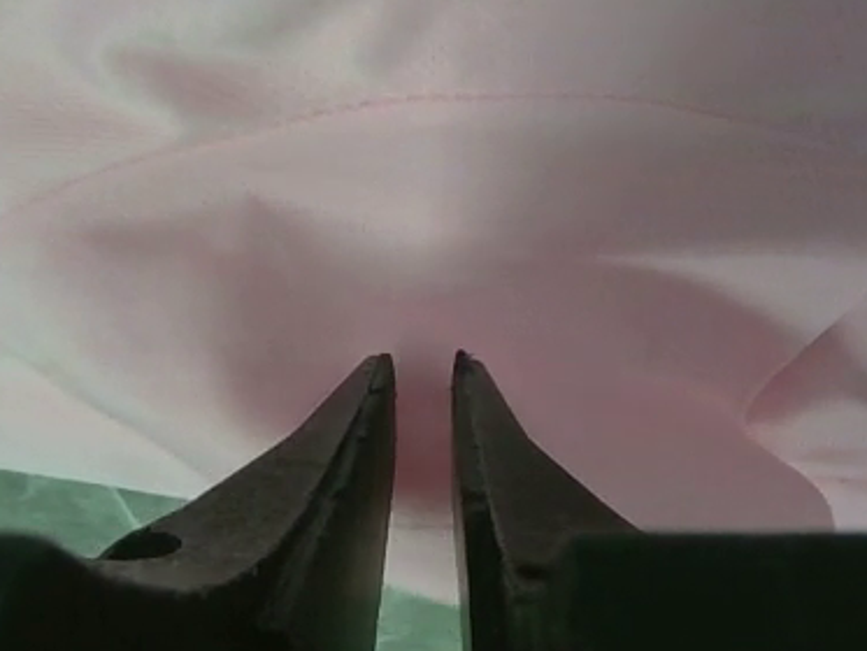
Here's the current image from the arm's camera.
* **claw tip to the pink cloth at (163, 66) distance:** 0.066 m
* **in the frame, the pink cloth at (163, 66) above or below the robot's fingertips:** above
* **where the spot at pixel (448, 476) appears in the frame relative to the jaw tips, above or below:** below
